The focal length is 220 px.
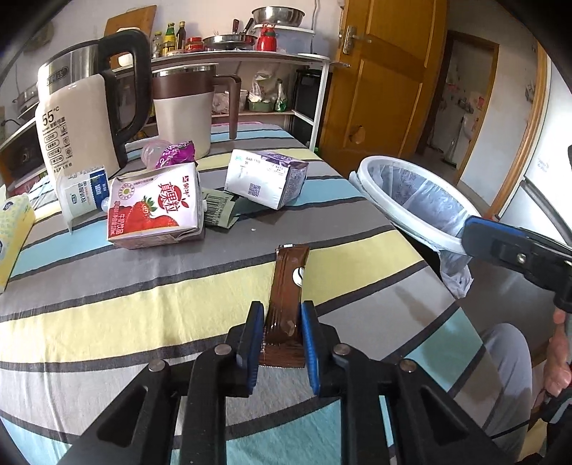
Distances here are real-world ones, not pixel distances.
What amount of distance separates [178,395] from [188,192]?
4.74 inches

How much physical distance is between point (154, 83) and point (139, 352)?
0.946 feet

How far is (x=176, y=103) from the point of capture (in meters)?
0.197

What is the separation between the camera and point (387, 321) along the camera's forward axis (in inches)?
5.27

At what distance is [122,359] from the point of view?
9.3 cm

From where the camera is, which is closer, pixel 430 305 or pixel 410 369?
pixel 410 369

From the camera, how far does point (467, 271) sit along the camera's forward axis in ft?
0.893

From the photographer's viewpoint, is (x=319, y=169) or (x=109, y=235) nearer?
(x=109, y=235)

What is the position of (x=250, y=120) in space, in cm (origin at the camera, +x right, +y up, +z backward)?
(-18.7, 72.6, -107.1)

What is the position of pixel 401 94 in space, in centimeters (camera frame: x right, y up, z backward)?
(73.3, 96.7, -96.3)

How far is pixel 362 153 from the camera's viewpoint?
1246 mm

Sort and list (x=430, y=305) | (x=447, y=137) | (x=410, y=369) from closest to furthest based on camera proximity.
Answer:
(x=410, y=369), (x=430, y=305), (x=447, y=137)

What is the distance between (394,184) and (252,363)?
43.2 cm

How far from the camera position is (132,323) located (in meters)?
0.111

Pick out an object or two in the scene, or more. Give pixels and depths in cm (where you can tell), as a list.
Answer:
- kettle (82, 114)
- brown-and-cream jug (186, 107): 20.7 cm
- striped table (107, 286): 12.4 cm
- small white carton (83, 193)
- purple carton (266, 178): 15.9 cm
- green wrapper (218, 211): 17.0 cm

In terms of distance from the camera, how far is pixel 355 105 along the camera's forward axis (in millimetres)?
990

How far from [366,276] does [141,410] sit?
0.531 feet

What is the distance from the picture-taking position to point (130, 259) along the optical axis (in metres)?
0.145
